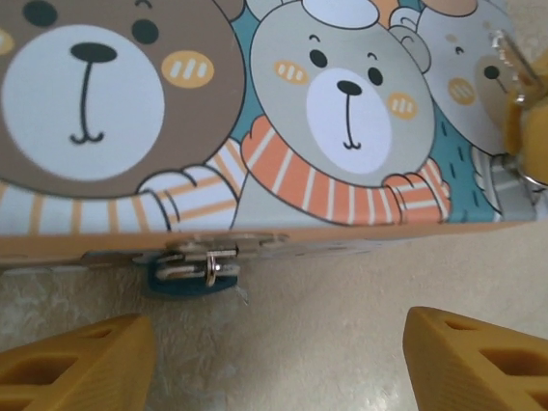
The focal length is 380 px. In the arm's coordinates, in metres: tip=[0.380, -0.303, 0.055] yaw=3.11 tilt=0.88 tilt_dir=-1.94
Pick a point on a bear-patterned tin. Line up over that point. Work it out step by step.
Bear-patterned tin: pixel (156, 99)
Spot straight below the gripper: (233, 326)
Error right in the image ≈ -0.036 m
Error up in the image ≈ 0.034 m
Image right, in the arm's axes = (cos(yaw), sin(yaw)) = (cos(3.11), sin(3.11)) = (-1.000, 0.032)
Image up, in the arm's axes = (-sin(yaw), cos(yaw)) = (-0.032, -1.000)
Move = error right × image right + error up × image up = -0.036 × (-1.000, 0.032) + 0.034 × (-0.032, -1.000) = (0.035, -0.035) m
Target = tip + move = (0.380, -0.303) + (0.035, -0.035) = (0.415, -0.338) m
Distance to move = √(0.035² + (-0.035)²) = 0.049 m
Already lined up (within 0.02 m)? 0.049 ≥ 0.02, so no
